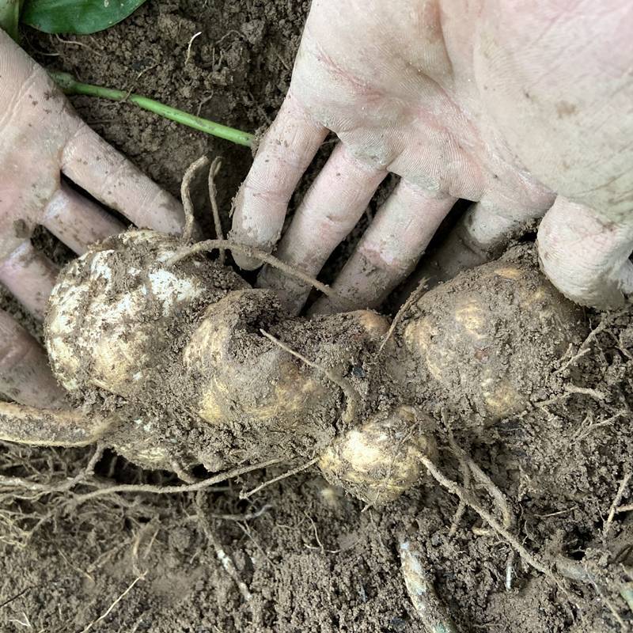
Q1. Jaw opening for the root vegetable located at (488,339)? (Unit: cm)
A1. 6.5 cm

Q2. What would you say the width of the thin root located at (172,487) is? (Unit: cm)
A2. 0.3 cm

Q3. When you look at this photo, can you tell me which of the two, the green stem located at (153,107) or the root vegetable located at (488,339), is positioned farther away from the camera that took it?
A3. the green stem

Q4. For my lab report, what is the width of the green stem located at (153,107)? (Unit: cm)
A4. 0.5 cm

Q5. How far into the scene is the thin root located at (172,487), counting from the camera? (Unit: cm)
A5. 34.9 cm

